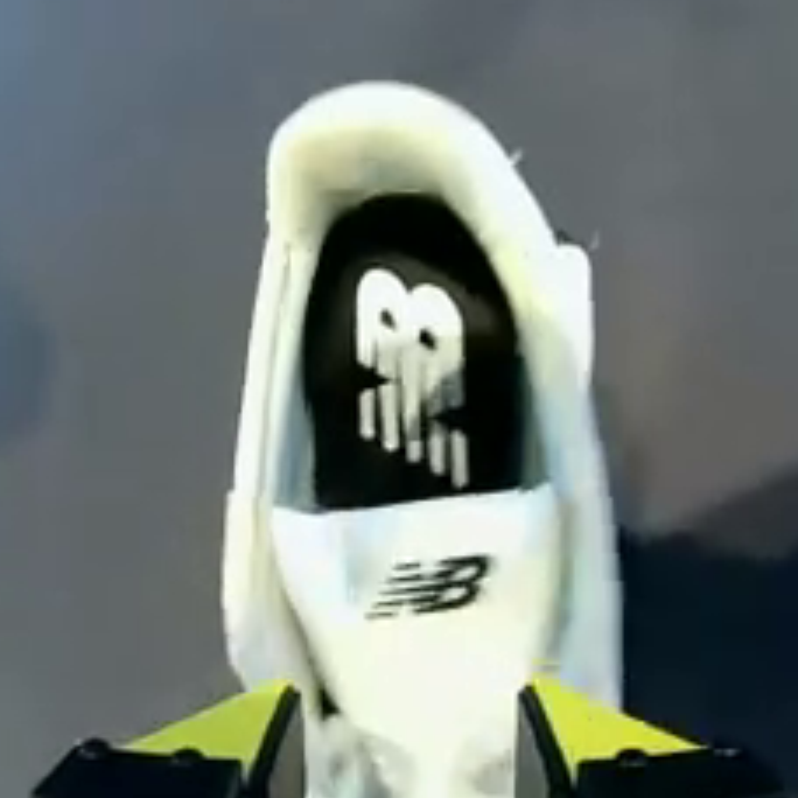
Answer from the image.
### Determine the physical width of the tongue. Roughly is fine.
Approx. 5 cm

### Roughly how far is the shoe near (414, 509) from the black insole near (407, 316) in the actual scene? Roughly is fine.
Approx. 8 cm

### Which of the black insole and the shoe is the camera farther from?
The black insole

